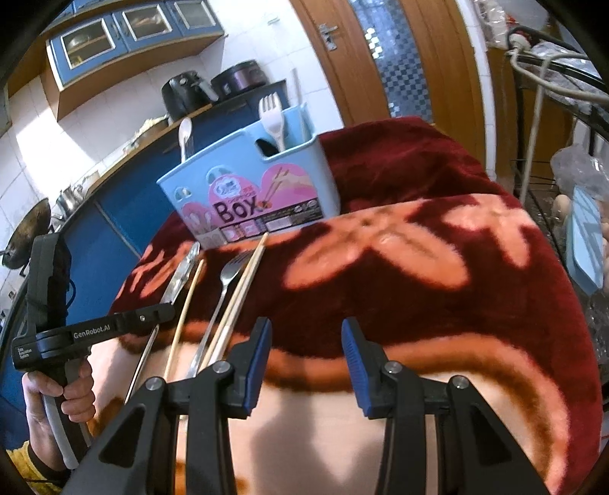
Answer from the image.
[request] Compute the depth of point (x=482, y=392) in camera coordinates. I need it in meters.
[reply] 0.080 meters
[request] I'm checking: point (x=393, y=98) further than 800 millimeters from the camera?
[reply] yes
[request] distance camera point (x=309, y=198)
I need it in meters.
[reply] 0.222 meters
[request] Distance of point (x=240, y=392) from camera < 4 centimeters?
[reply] no
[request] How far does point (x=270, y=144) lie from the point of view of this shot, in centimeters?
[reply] 23.7 centimeters
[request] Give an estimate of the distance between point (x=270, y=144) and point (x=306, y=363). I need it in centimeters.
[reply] 22.5 centimeters
